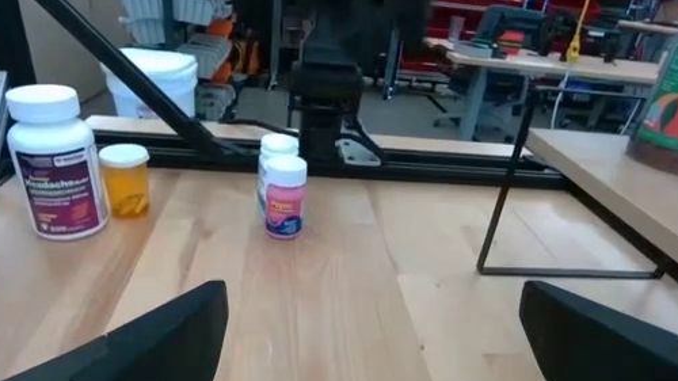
forward distance from the jaw tips along the gripper's axis to the white bottle at (56, 159): 264 mm
required lateral move for the white bottle at (56, 159): left
